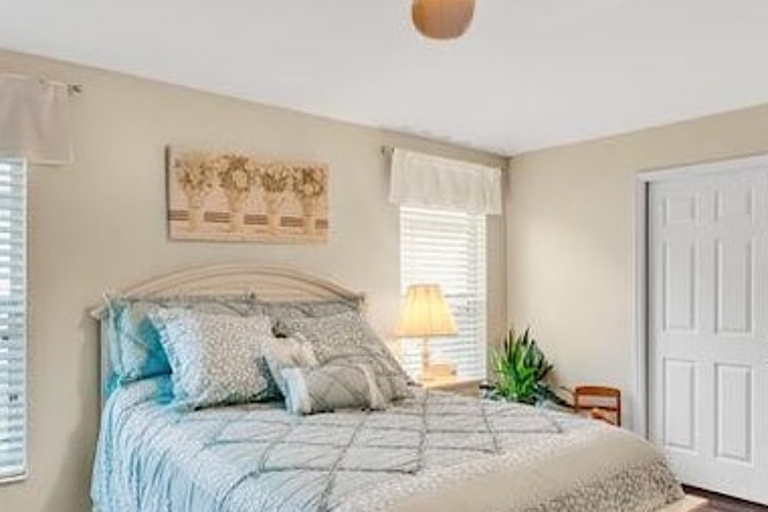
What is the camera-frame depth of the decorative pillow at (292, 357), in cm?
270.5
